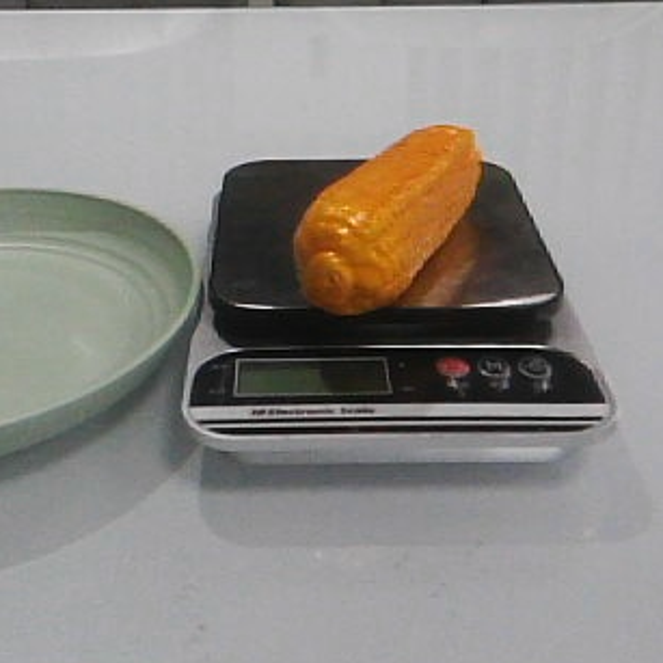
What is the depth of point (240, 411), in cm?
35.7
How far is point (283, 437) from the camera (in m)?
0.345
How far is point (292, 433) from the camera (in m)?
0.346
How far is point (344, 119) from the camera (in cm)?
70.5
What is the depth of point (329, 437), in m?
0.347
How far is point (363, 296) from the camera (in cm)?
36.5
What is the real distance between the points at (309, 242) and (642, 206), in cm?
26.7
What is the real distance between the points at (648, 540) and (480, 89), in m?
0.455
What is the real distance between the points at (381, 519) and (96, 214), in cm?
21.7
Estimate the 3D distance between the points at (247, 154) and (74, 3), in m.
0.624
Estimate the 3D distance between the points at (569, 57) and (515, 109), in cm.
12.6
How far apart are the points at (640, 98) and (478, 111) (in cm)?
11.9
